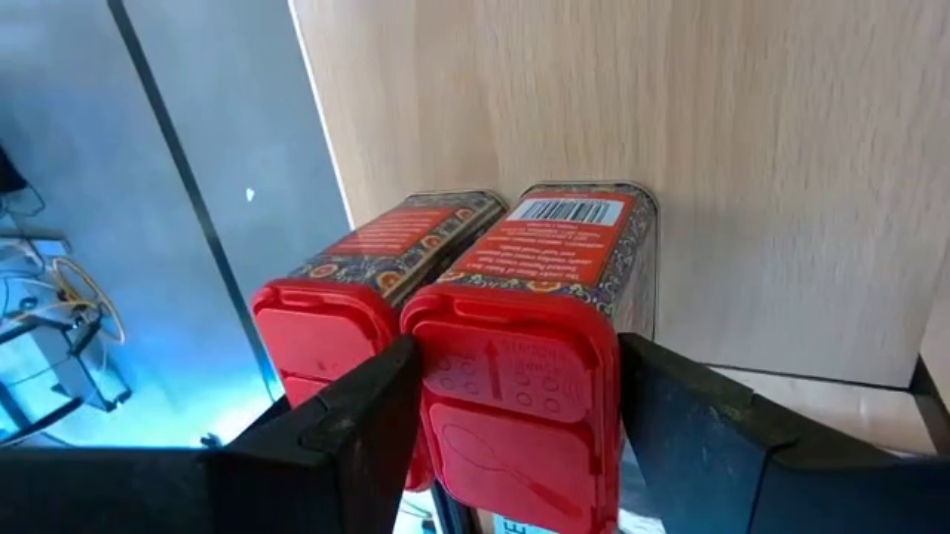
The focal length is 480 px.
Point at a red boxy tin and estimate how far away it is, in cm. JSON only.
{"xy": [515, 318], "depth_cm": 9.2}
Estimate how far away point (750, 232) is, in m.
0.139
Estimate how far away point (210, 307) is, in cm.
193.5
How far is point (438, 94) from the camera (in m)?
0.160
